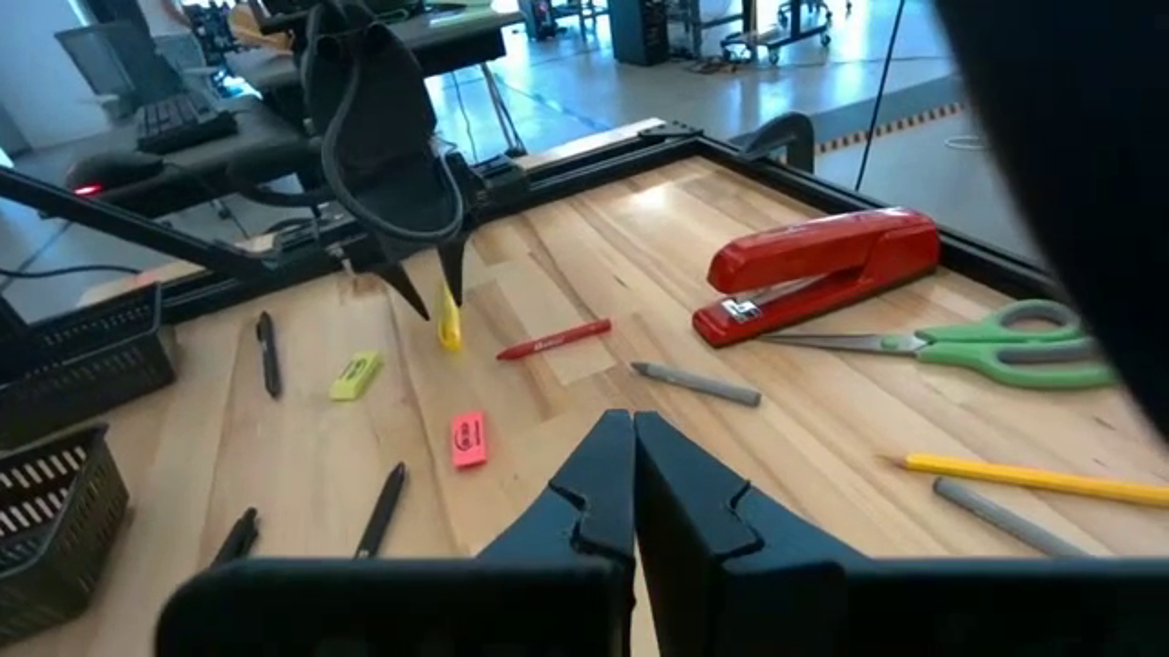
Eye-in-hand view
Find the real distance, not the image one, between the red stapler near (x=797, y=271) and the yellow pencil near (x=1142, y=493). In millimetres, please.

203 millimeters.

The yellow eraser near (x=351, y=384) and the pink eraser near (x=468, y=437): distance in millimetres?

123 millimeters.

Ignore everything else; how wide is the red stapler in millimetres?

63 millimeters.

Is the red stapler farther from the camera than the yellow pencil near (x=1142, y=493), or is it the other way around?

The red stapler.

